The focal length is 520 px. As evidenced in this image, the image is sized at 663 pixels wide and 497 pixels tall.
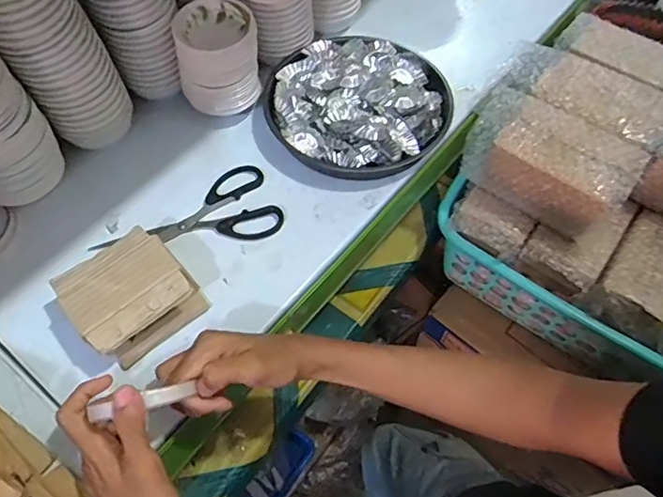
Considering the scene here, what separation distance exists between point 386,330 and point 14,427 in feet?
2.439

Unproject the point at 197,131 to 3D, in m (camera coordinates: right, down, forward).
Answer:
(-0.161, -0.141, 0.629)

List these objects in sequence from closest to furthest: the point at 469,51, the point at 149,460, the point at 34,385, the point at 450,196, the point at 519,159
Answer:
1. the point at 149,460
2. the point at 34,385
3. the point at 519,159
4. the point at 450,196
5. the point at 469,51

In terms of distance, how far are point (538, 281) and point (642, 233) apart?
0.126 meters

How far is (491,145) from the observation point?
22.15 inches

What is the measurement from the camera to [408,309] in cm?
103.7

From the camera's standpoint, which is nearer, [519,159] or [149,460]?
[149,460]

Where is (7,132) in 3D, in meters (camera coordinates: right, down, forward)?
(-0.307, -0.110, 0.497)

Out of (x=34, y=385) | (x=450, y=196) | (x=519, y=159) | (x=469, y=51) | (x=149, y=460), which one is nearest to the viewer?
(x=149, y=460)

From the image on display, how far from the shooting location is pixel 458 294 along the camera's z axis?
0.753m

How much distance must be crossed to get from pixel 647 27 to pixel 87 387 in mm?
918

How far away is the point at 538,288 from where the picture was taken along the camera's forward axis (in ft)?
1.981

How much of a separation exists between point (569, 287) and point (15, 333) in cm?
57.3

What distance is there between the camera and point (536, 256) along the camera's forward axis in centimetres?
58.9

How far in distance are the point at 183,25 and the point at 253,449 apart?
1.545 feet

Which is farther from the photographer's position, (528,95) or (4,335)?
(528,95)

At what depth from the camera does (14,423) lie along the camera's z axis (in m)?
0.443

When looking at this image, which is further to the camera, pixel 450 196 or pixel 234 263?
pixel 450 196

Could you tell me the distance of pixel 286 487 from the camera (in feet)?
2.859

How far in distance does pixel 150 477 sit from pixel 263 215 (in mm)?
282

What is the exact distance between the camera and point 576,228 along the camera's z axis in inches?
22.58

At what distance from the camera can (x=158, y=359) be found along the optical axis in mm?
479

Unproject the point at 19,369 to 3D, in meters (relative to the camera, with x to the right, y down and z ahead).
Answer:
(-0.286, 0.111, 0.480)
